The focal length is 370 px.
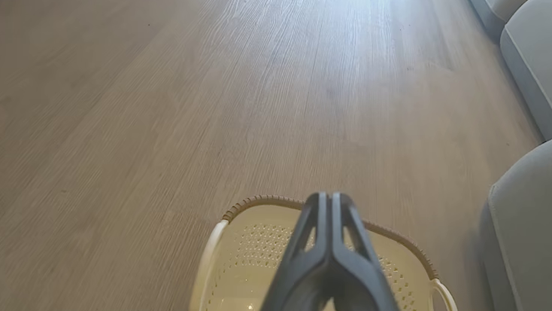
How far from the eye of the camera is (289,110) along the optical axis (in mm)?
863

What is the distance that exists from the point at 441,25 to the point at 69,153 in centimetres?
150.7

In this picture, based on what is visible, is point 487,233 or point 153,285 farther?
point 487,233

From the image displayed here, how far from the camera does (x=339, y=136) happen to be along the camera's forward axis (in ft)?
2.79

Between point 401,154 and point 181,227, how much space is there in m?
0.54

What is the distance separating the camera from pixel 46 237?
1.779 ft

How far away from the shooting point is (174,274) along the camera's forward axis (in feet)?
1.79

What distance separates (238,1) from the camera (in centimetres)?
112.5

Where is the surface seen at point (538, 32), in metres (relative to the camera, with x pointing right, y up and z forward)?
(1.011, 0.481, 1.288)

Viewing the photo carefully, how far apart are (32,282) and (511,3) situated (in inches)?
75.83

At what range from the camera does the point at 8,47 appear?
2.476ft

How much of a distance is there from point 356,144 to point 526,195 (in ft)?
1.24

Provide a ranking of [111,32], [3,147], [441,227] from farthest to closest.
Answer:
1. [111,32]
2. [441,227]
3. [3,147]

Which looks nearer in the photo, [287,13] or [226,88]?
[226,88]

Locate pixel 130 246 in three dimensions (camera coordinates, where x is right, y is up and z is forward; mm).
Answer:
(-202, -129, 560)

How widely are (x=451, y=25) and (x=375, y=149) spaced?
3.633 feet

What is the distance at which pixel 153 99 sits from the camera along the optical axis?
0.77 metres

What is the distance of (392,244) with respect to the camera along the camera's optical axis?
1.646 ft

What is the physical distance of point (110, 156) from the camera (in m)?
0.66

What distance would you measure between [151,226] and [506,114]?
1.20 metres

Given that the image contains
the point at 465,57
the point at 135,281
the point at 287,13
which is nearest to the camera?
the point at 135,281

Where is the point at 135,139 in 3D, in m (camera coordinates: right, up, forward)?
(-0.240, 0.027, 0.691)

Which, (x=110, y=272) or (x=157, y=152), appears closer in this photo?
(x=110, y=272)
